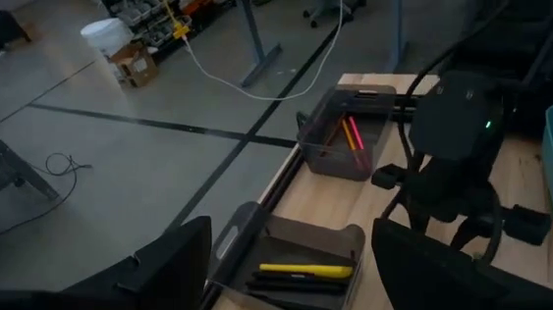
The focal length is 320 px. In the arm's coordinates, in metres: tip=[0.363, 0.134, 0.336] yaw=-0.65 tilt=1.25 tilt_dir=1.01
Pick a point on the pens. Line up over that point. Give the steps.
Pens: at (302, 278)
Spot straight below the gripper: below the picture
Gap right in the picture ≈ -0.045 m
Gap up in the picture ≈ 0.192 m
Picture right, in the arm's axes = (cos(yaw), sin(yaw)) = (cos(-0.65), sin(-0.65)) = (0.796, -0.605)
Picture up, in the arm's axes = (-sin(yaw), cos(yaw)) = (0.605, 0.796)
Move = gap right * picture right + gap up * picture up = -0.045 * (0.796, -0.605) + 0.192 * (0.605, 0.796) = (0.080, 0.180) m
Goal = tip + move = (0.363, 0.134) + (0.080, 0.180) = (0.443, 0.314) m
Length of the move = sqrt(0.080^2 + 0.180^2) = 0.197 m
Lined up before the move (within 0.02 m)? 0.197 >= 0.02, so no
